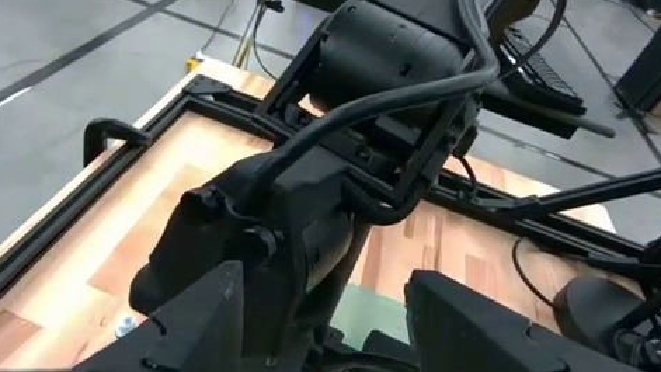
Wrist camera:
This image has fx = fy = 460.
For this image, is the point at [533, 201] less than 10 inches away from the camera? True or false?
False
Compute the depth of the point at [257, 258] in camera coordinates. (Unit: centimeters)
Approximately 15.7 centimeters
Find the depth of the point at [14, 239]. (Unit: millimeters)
Approximately 415 millimeters
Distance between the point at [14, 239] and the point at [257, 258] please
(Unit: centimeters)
Approximately 38.5 centimeters
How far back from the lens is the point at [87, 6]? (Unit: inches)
Approximately 104.2 inches
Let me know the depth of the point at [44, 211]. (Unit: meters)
Approximately 0.451 meters
